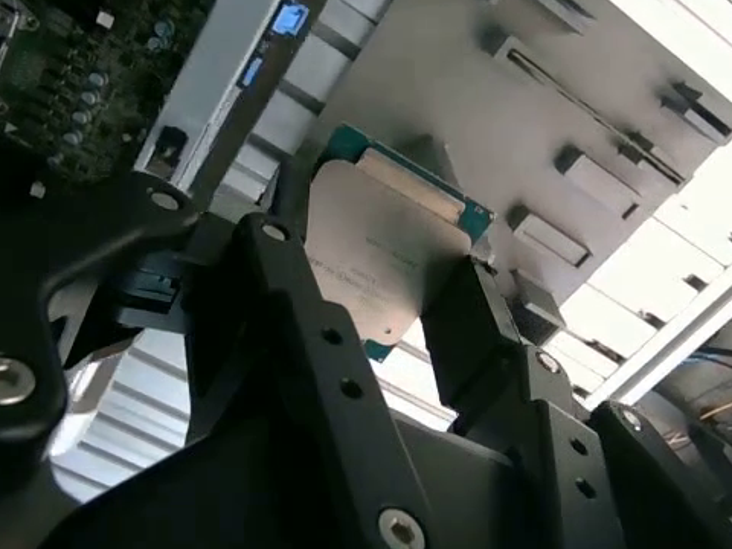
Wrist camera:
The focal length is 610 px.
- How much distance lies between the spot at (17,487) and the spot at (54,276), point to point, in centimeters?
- roughly 2.8 cm
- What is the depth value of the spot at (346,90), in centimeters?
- roughly 36.2 cm
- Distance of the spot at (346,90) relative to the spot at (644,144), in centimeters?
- roughly 18.2 cm
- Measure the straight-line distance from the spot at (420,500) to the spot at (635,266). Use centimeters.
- roughly 40.9 cm
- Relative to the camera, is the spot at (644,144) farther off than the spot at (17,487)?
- yes
